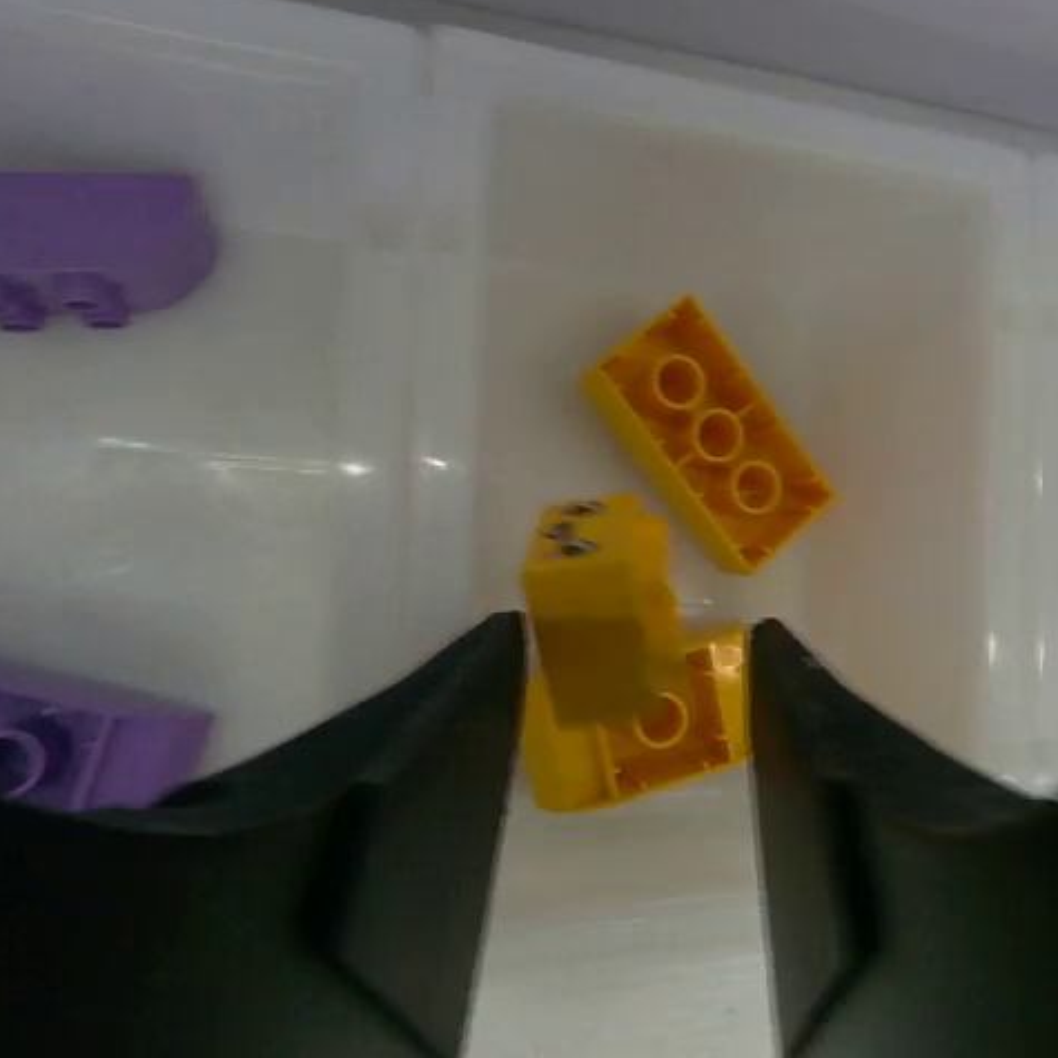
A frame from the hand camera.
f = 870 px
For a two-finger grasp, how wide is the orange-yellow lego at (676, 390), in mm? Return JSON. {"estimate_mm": 33}
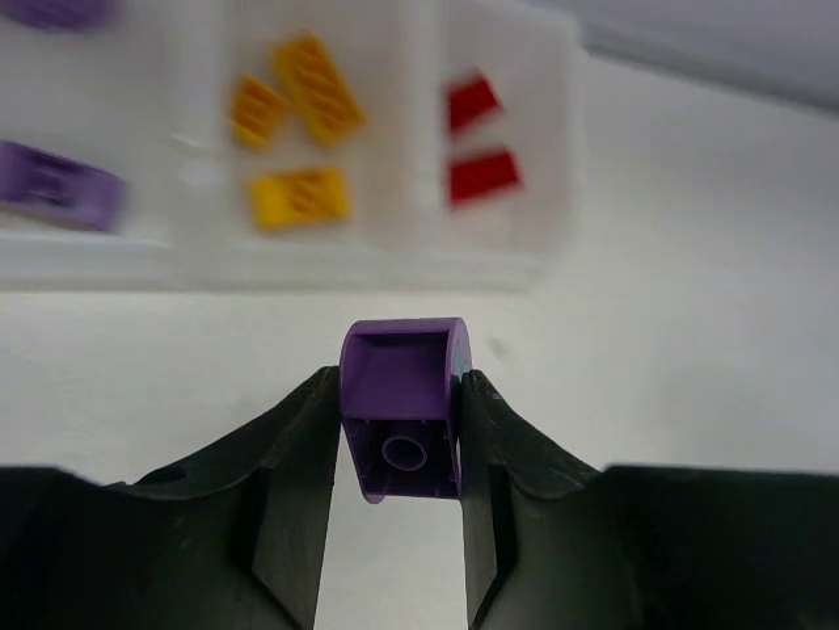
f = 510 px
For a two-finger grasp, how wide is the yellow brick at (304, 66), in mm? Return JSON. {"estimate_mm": 34}
